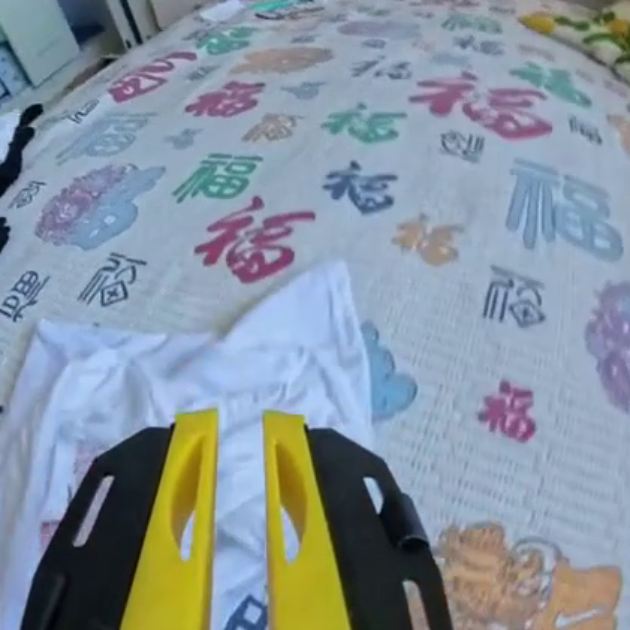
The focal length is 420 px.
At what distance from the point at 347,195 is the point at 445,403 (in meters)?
0.269

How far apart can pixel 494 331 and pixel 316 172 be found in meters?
0.289

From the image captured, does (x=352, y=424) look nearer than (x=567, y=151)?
Yes

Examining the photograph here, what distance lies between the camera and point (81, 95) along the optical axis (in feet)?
2.879

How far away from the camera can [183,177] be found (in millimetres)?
558

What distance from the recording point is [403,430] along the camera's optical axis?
322 mm

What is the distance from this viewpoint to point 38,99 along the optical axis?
208.1cm

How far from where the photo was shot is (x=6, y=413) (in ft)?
1.144

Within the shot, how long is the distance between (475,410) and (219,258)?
29.5 cm

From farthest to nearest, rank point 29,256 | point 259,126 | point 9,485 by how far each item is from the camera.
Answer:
point 259,126, point 29,256, point 9,485

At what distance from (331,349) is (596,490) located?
0.252 meters

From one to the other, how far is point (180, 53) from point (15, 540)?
40.80 inches

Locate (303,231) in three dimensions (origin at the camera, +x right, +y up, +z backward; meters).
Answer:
(-0.011, 0.091, -0.458)

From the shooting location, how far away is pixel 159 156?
1.995 ft

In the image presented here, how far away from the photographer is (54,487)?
30.0 cm

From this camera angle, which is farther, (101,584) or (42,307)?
(42,307)

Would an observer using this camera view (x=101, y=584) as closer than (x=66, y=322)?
Yes

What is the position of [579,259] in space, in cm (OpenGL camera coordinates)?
(29.1, 7.4, -42.8)

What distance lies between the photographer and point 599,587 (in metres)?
0.237

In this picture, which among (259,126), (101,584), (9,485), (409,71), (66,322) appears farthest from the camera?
(409,71)

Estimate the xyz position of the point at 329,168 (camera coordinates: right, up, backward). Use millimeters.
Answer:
(22, 185, -529)

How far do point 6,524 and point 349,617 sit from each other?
385mm

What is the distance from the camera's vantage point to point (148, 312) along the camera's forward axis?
41.3 centimetres
